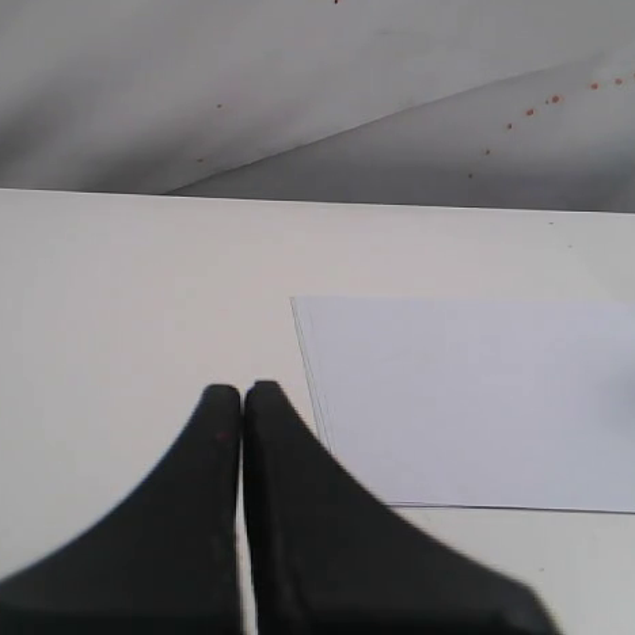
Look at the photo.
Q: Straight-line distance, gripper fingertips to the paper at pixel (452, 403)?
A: 353 mm in a straight line.
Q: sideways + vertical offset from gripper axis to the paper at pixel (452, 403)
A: It's 139 mm right and 159 mm down.
